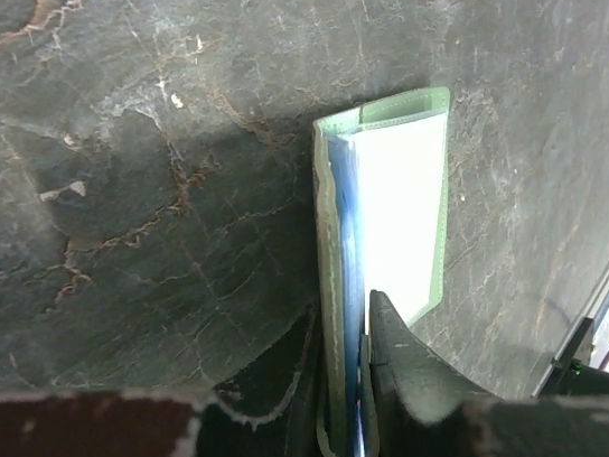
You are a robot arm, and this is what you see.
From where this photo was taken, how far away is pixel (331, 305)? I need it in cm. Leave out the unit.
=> 10.7
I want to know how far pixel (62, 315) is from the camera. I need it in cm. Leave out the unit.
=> 11.1
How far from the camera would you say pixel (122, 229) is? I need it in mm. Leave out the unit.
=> 118
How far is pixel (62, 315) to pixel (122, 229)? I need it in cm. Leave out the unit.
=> 2.3
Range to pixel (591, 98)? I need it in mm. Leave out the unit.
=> 397
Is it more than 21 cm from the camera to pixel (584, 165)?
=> yes
